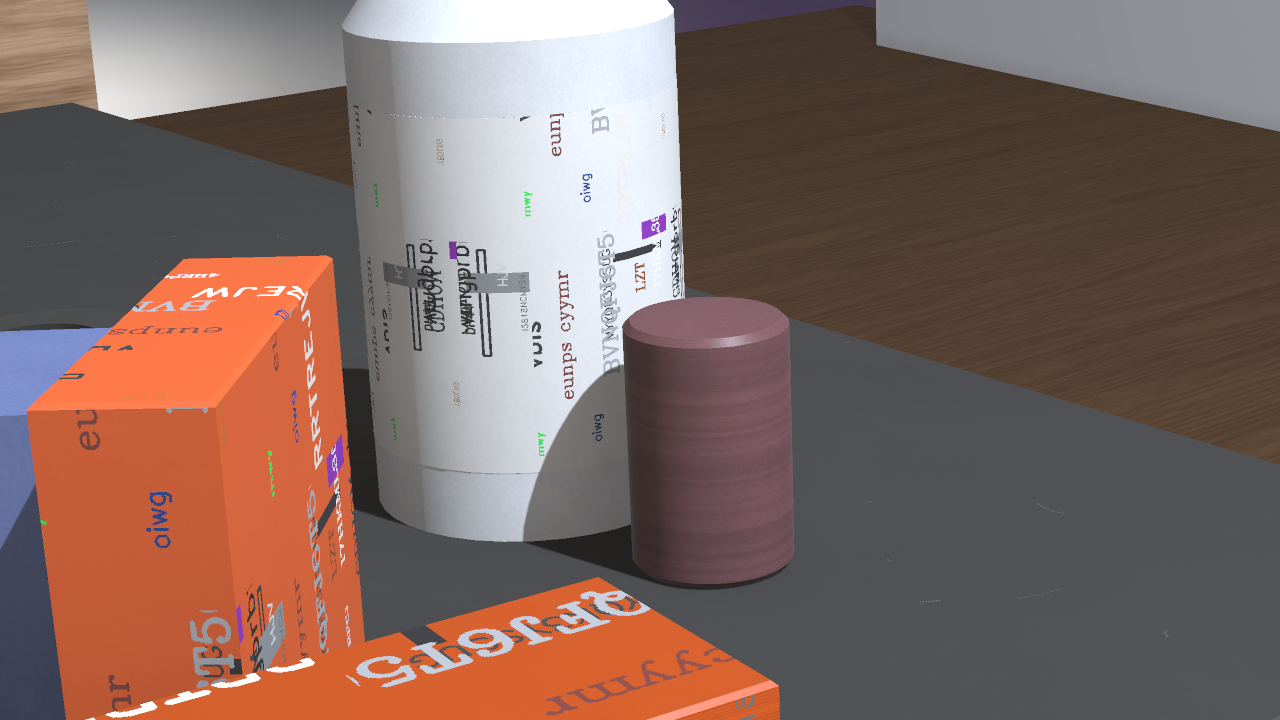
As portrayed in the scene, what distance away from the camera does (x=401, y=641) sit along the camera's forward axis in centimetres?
31.4

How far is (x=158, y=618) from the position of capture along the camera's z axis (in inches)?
12.40

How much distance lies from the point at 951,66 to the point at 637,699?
5332 mm

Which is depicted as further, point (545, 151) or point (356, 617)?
point (545, 151)

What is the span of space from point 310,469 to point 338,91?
5257 mm

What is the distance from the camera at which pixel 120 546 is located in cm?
31.2

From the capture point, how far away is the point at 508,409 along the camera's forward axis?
0.45 metres

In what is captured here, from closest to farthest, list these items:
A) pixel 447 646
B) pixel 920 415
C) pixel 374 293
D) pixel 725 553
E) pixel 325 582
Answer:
pixel 447 646 → pixel 325 582 → pixel 725 553 → pixel 374 293 → pixel 920 415

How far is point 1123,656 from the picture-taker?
0.39 m

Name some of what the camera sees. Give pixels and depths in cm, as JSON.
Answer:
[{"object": "cylinder", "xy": [709, 440], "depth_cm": 41.7}]

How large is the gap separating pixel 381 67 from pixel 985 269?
128.73 inches

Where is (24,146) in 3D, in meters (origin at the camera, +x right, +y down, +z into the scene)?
(-0.247, -0.086, 0.886)

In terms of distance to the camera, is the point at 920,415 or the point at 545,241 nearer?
the point at 545,241

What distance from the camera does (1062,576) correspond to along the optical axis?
1.398 feet

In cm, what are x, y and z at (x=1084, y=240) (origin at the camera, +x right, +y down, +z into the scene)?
(76.5, -20.6, 380.1)

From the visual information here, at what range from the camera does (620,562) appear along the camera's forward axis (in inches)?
17.40

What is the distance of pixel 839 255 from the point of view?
377.1 centimetres

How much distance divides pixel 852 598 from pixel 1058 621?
39mm
